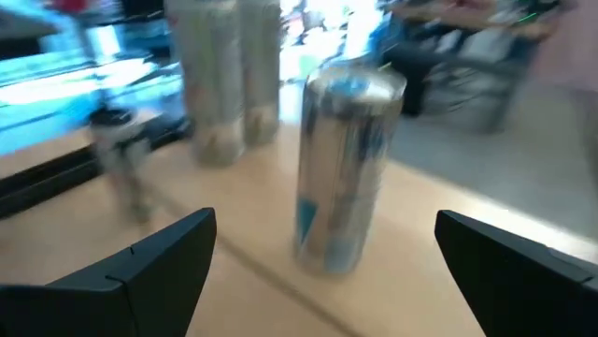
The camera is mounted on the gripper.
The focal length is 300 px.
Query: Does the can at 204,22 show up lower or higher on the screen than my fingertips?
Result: Higher.
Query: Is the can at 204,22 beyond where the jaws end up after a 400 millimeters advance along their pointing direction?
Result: No.
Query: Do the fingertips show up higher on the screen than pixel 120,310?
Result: Yes.
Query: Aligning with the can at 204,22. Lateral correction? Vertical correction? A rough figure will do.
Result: 89 millimeters left, then 79 millimeters up.
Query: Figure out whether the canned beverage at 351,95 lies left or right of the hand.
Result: Right.
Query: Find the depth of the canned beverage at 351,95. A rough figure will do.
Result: 144 millimeters.
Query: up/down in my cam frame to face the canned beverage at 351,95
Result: Up.
